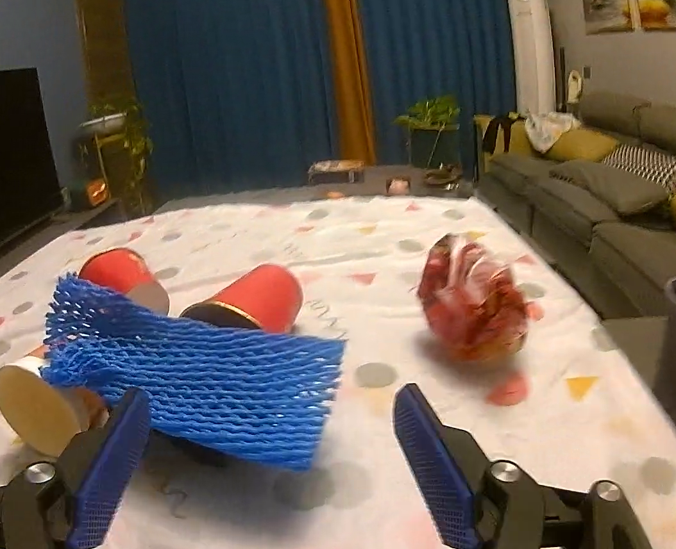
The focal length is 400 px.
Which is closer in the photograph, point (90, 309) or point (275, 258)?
point (90, 309)

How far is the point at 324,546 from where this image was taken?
150 millimetres

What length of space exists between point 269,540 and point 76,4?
310.9cm

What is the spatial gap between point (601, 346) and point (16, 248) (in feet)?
6.512

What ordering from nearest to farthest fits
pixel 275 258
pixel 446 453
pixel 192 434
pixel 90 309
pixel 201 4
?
pixel 446 453 → pixel 192 434 → pixel 90 309 → pixel 275 258 → pixel 201 4

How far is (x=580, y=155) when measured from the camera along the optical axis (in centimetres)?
189.4

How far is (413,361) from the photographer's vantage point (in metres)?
0.270

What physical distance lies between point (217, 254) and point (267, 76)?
2895 millimetres

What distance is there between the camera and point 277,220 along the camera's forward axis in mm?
561

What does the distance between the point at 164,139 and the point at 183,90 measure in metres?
0.473

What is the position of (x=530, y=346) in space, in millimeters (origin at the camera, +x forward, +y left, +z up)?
(274, -149, -52)

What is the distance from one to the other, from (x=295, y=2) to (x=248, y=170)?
4.915 feet

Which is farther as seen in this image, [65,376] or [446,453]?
[65,376]

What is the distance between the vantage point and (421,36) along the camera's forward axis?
2.740 metres

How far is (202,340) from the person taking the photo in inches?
7.74

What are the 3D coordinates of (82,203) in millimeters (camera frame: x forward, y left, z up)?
(1776, 1344, 404)

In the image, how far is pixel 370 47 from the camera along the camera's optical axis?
2.781 meters

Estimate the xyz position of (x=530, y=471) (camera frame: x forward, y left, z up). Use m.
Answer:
(0.179, -0.110, -0.103)

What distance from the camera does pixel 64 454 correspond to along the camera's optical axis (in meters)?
0.067

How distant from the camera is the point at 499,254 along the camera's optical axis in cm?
42.5

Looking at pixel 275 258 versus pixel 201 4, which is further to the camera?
pixel 201 4

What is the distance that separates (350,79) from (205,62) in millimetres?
1182

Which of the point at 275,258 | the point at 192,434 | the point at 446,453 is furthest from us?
the point at 275,258
